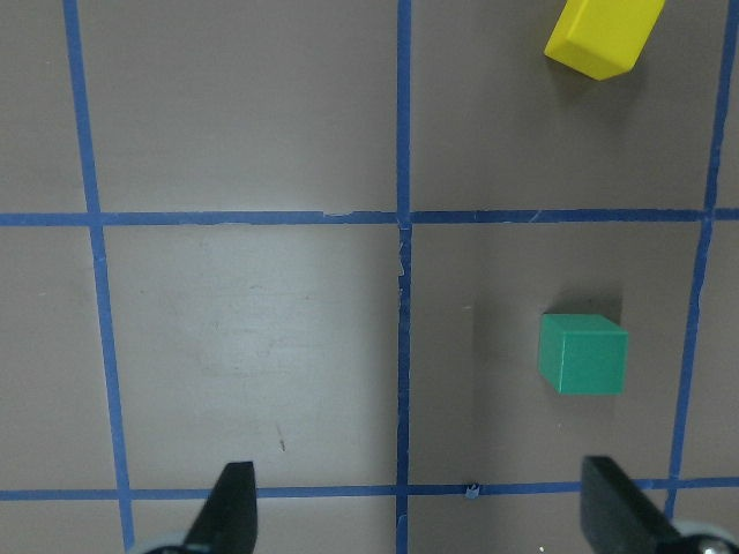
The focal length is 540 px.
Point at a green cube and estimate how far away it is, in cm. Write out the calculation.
Position in the image: (582, 351)
Endpoints: (538, 354), (627, 354)
Apparent span = 627 - 538 = 89 px
Real span ~ 6.7 cm
Depth = focal length * real span / apparent span = 540 * 6.7 / 89 = 40.7 cm
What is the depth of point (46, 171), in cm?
40.7
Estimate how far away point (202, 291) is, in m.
0.43
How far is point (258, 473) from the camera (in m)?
0.46
